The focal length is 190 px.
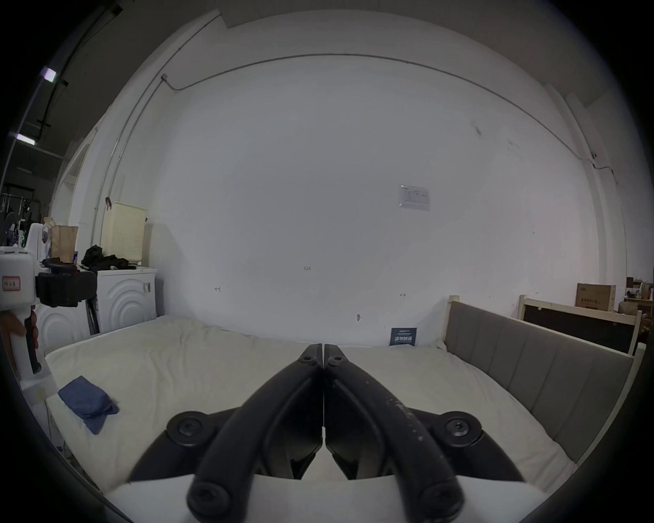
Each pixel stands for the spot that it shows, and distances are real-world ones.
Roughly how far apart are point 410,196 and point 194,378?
1.53 metres

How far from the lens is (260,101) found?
1.25 meters

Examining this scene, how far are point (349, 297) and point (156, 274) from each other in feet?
5.47

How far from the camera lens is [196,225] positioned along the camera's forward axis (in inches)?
49.71

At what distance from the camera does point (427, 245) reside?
1.16 metres

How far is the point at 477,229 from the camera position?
1.13m

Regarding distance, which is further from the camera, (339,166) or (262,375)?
(339,166)

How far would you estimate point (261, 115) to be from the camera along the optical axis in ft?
4.08

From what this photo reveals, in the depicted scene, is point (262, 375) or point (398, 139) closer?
point (262, 375)

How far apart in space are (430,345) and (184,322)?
1.66 metres

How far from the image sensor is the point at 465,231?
114.1 cm

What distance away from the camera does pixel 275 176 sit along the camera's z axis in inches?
48.34

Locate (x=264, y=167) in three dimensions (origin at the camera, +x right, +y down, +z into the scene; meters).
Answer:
(-0.448, -0.681, 1.234)

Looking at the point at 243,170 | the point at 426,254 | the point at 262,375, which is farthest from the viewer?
the point at 243,170

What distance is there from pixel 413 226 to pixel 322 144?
847 millimetres

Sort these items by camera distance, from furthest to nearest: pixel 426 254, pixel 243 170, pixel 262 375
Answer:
pixel 243 170 > pixel 426 254 > pixel 262 375

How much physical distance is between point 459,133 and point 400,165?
2.453 feet

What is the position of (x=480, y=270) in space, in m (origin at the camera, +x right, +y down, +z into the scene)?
(1.123, 0.064, 1.125)

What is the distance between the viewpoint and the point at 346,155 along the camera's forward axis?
3.945 ft

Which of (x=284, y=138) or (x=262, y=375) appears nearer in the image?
(x=262, y=375)

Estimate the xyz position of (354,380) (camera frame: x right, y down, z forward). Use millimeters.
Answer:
(11, 50, 71)

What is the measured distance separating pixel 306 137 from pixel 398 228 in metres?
0.92

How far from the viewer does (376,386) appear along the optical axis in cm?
6.5
